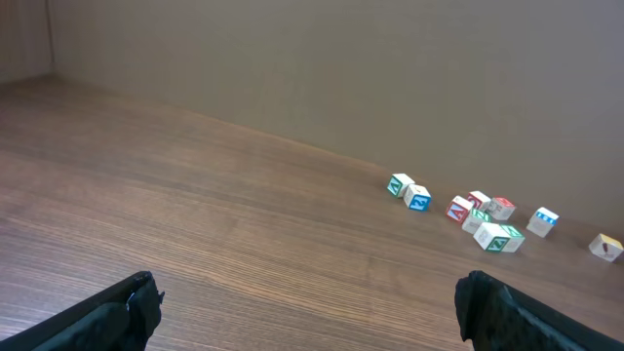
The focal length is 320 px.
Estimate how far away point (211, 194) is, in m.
0.41
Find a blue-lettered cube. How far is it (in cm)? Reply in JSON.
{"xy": [416, 198], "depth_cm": 50.9}
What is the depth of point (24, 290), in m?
0.24
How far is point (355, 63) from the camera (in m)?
0.55
